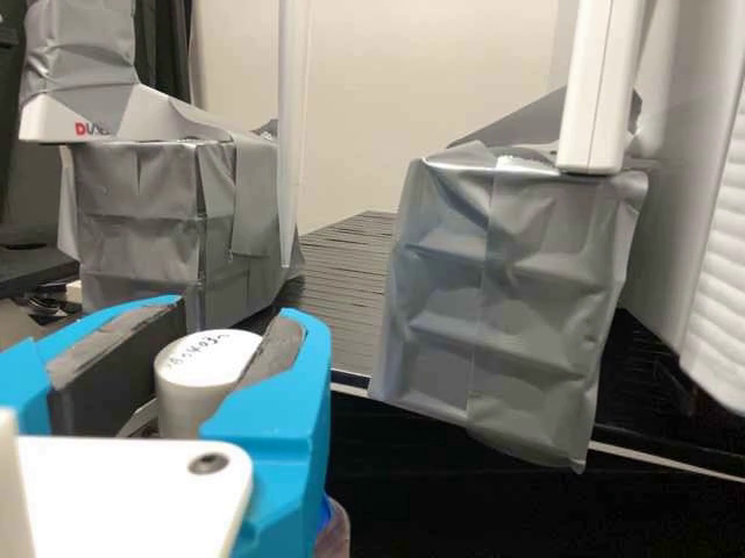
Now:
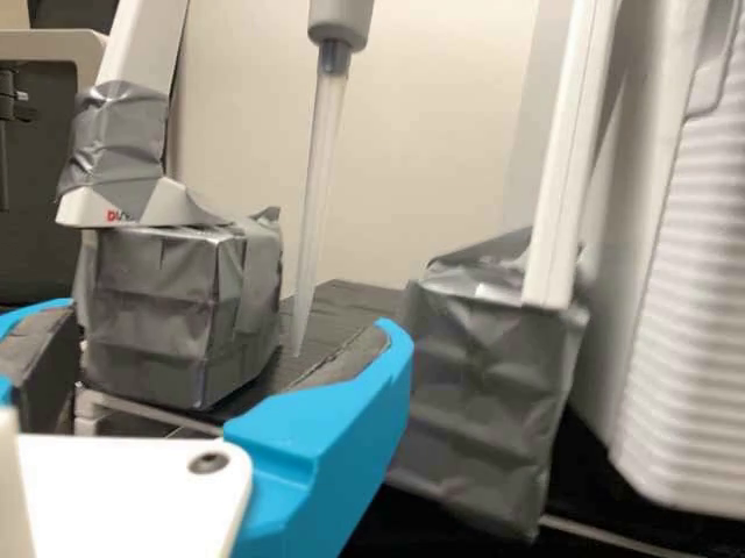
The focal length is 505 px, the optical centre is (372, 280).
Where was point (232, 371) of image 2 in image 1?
[236, 298]
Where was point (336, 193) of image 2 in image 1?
[367, 122]
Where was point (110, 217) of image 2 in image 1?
[79, 131]
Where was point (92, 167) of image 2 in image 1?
[48, 71]
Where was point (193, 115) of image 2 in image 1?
[214, 53]
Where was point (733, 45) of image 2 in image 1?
out of view
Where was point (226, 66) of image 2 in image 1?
out of view
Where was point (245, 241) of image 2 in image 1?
[233, 148]
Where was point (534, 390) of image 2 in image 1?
[578, 284]
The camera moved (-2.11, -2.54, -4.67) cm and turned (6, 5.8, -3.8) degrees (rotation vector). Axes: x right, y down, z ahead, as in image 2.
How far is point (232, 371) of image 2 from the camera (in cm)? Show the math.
Same point in image 1: (236, 298)
Lens distortion: small
Without the rotation = (236, 298) rotated by (-6, -5.8, 3.8) degrees = (175, 342)
Shift in x = 175 − 232 = -57 px
Pixels from centre = 175 − 372 = -197 px
Depth = (focal length × move right − pixels from centre × move ahead) / shift = (505 × (-2.11) − (-197) × (-4.67)) / (-57) = (-1065.55 − 919.99) / (-57) = -1985.54 / (-57) = 34.8 cm
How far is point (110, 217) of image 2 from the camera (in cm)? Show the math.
Same point in image 1: (79, 131)
Lens distortion: small
Without the rotation = (79, 131) rotated by (-6, -5.8, 3.8) degrees = (25, 158)
Shift in x = 25 − 110 = -85 px
Pixels from centre = 25 − 372 = -347 px
Depth = (focal length × move right − pixels from centre × move ahead) / shift = (505 × (-2.11) − (-347) × (-4.67)) / (-85) = (-1065.55 − 1620.49) / (-85) = -2686.04 / (-85) = 31.6 cm
